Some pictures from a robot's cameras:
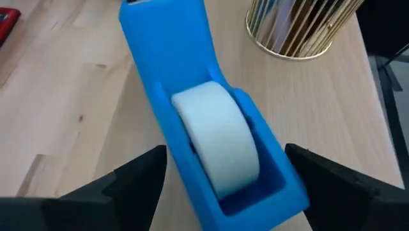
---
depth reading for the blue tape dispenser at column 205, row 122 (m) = 0.081
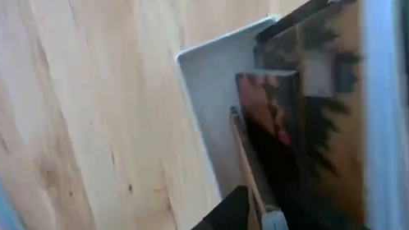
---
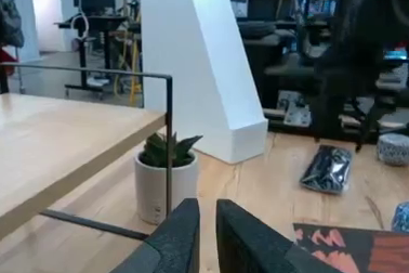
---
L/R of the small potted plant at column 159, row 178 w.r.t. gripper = left
